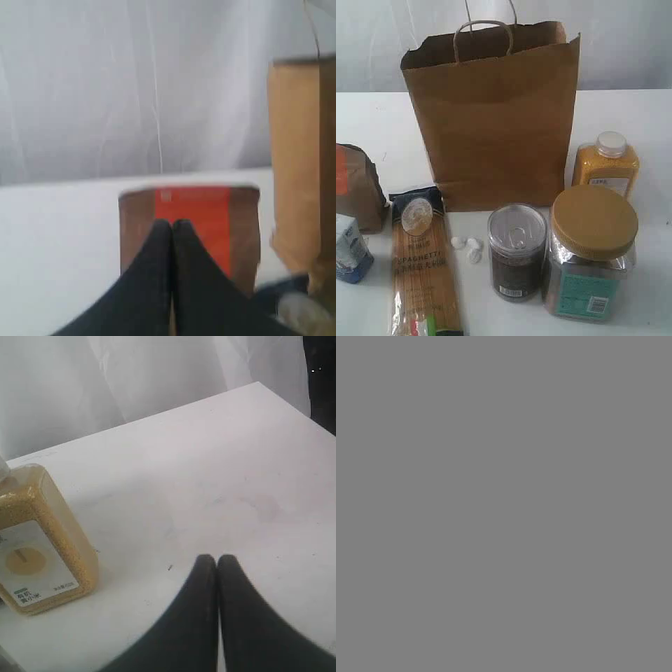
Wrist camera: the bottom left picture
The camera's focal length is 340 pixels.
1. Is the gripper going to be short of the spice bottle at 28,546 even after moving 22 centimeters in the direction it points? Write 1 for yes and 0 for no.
0
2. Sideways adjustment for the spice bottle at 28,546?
Left by 15.6 centimeters.
